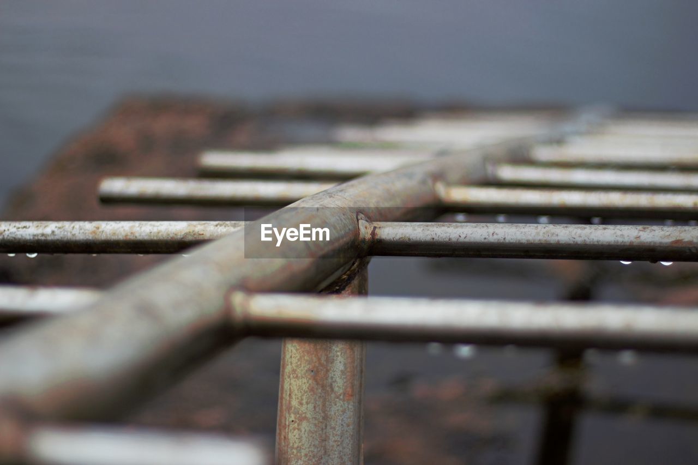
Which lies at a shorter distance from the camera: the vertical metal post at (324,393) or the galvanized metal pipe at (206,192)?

The vertical metal post is the nearer one.

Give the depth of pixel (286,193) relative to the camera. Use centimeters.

Looks like 84.7 cm.

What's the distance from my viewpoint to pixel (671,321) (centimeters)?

Estimated at 46.9 cm.

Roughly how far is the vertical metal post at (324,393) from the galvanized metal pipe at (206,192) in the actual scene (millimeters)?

About 248 mm.

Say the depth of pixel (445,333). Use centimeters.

48.4 cm from the camera.

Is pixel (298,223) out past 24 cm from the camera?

yes

